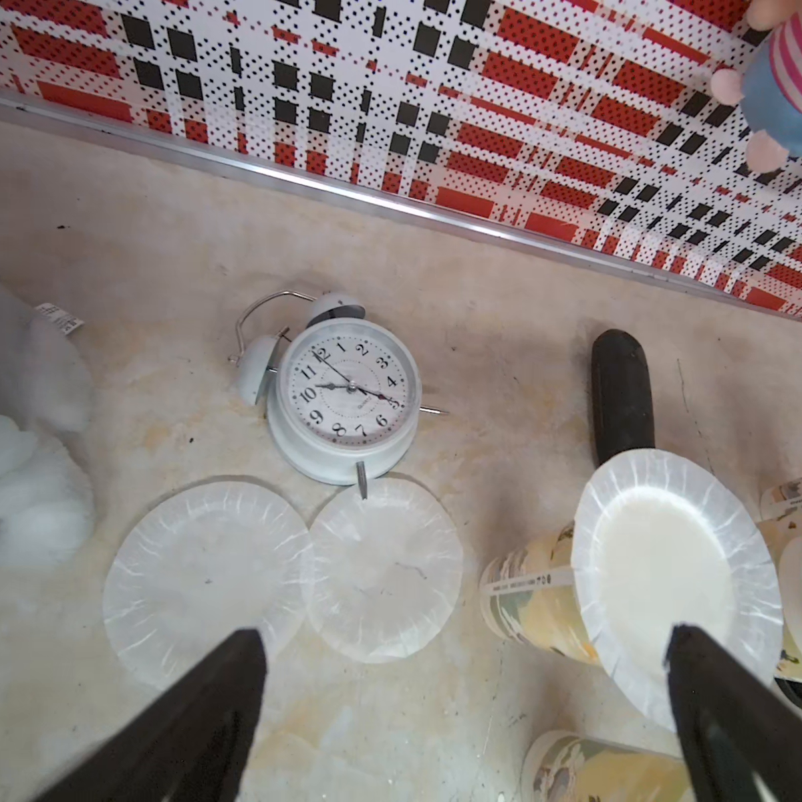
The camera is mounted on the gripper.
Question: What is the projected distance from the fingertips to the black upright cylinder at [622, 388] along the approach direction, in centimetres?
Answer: 33.6 centimetres in the pointing direction.

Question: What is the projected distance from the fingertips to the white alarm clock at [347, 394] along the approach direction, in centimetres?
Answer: 23.3 centimetres in the pointing direction.

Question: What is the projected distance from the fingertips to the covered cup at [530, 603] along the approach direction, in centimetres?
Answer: 12.0 centimetres in the pointing direction.

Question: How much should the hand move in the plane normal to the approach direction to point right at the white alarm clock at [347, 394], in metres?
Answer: It's 0.086 metres to the left and 0.061 metres down.

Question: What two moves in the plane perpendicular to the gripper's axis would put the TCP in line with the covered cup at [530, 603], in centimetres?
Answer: To line the gripper up with the covered cup at [530, 603] in its own frame, it should move 3.8 centimetres to the right and 13.1 centimetres down.

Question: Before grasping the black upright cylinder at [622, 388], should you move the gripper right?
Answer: Yes

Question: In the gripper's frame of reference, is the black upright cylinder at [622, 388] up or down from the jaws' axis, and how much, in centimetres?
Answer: It's 10.6 centimetres down in the gripper's frame.

